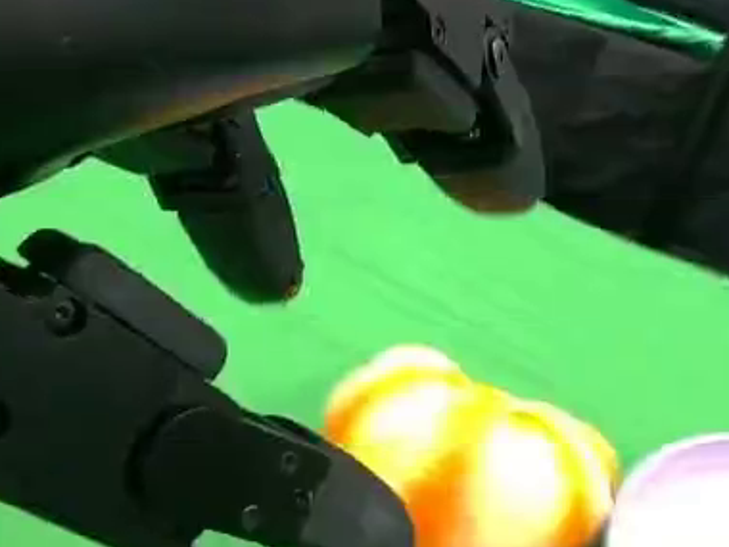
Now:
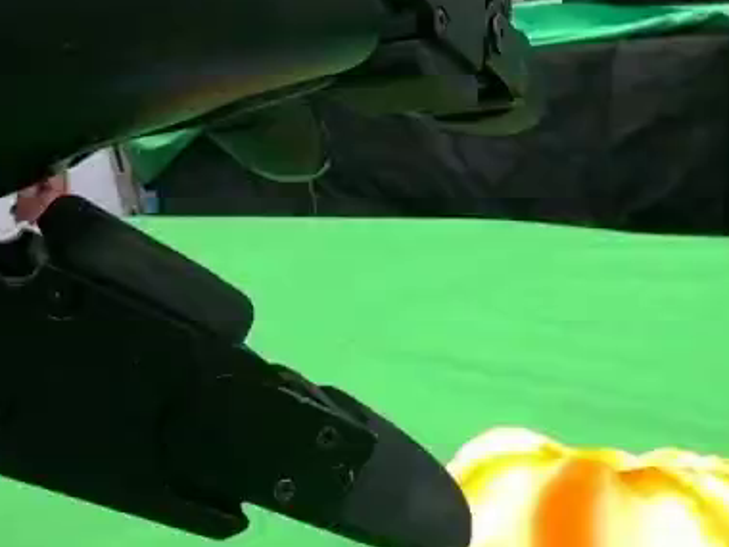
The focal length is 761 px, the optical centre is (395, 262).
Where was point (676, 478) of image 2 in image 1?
[548, 427]
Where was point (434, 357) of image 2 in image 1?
[369, 266]
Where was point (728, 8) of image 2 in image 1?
[717, 40]
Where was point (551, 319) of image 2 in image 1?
[476, 266]
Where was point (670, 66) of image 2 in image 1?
[648, 73]
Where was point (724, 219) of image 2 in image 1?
[640, 225]
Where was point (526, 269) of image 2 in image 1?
[466, 215]
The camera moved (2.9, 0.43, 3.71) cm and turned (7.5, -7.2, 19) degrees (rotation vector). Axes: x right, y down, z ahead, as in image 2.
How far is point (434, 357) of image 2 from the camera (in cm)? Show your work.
Same point in image 1: (369, 266)
Lens distortion: small
With the camera's turn undone = (369, 266) rotated by (-7.5, 7.2, -19) degrees = (483, 357)
Parallax in x = 483 − 434 = 49 px
Pixels from centre = 483 − 395 = 88 px
Depth = (focal length × move right − pixels from centre × move ahead) ÷ parallax = (761 × 2.9 − 88 × 3.71) ÷ 49 = (2206.9 − 326.48) ÷ 49 = 1880.42 ÷ 49 = 38.4 cm
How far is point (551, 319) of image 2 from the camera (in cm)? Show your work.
Same point in image 1: (476, 266)
Lens distortion: small
With the camera's turn undone = (476, 266) rotated by (-7.5, 7.2, -19) degrees = (587, 322)
Parallax in x = 587 − 551 = 36 px
Pixels from centre = 587 − 395 = 192 px
Depth = (focal length × move right − pixels from centre × move ahead) ÷ parallax = (761 × 2.9 − 192 × 3.71) ÷ 36 = (2206.9 − 712.32) ÷ 36 = 1494.58 ÷ 36 = 41.5 cm
